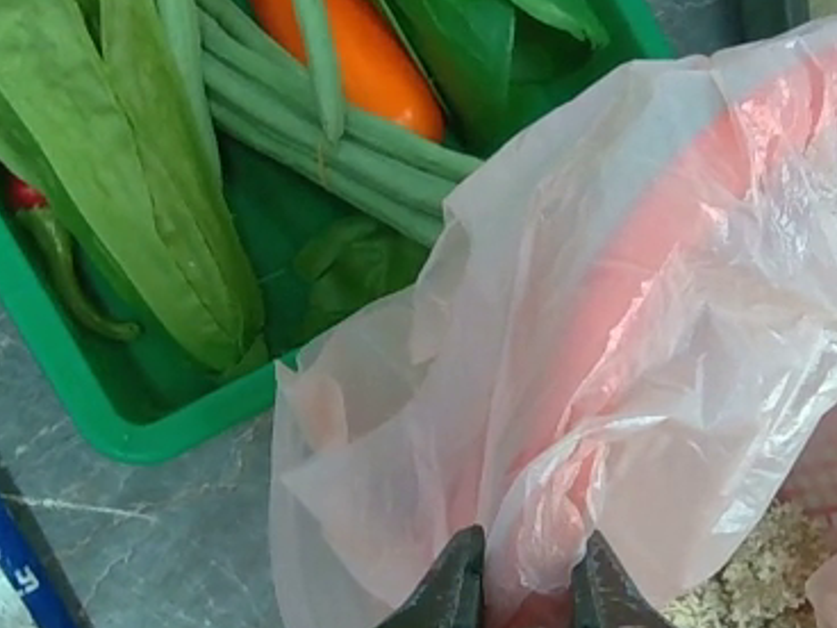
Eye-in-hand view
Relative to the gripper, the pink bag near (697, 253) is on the right.
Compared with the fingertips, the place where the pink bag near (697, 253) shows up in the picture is higher.
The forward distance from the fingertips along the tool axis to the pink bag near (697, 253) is 3 centimeters.
